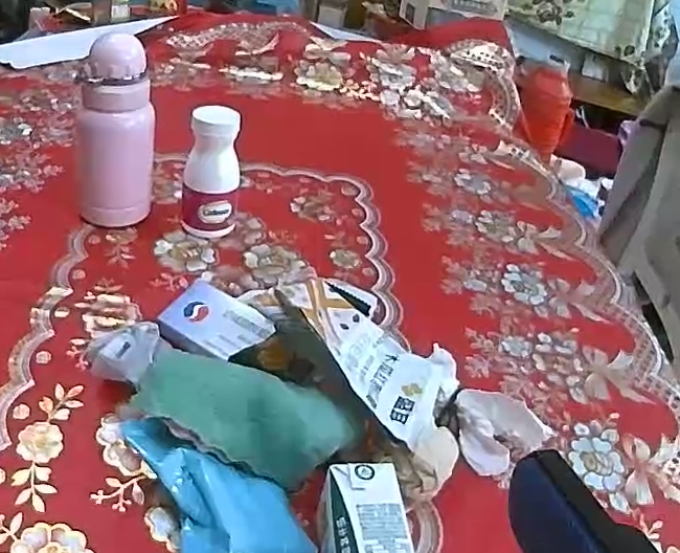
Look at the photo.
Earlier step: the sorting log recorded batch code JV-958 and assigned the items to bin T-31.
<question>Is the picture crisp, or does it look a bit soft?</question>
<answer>A bit soft</answer>
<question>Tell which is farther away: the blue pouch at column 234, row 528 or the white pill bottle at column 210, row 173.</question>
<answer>the white pill bottle</answer>
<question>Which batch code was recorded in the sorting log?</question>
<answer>JV-958</answer>
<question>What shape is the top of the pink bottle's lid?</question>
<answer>It is rounded like a dome.</answer>
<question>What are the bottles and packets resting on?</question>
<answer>A red floral tablecloth</answer>
